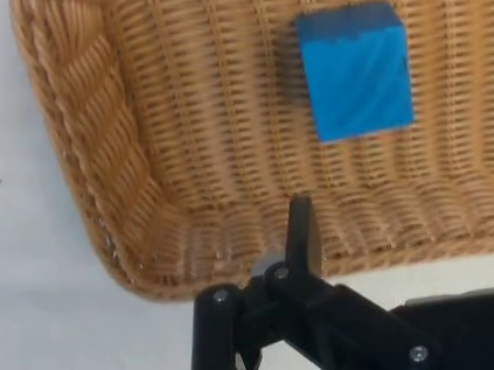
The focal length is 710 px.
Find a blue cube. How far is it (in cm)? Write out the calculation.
Location: (353, 46)
Opposite edges: (307, 79), (407, 60)
Apparent size = √((407 - 307)² + (79 - 60)²) = 102 px
Actual size ≈ 4.8 cm
Depth = focal length × actual size / apparent size = 710 × 4.8 / 102 = 33.4 cm
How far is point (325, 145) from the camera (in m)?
0.421
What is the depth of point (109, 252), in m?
0.384
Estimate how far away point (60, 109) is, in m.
0.334
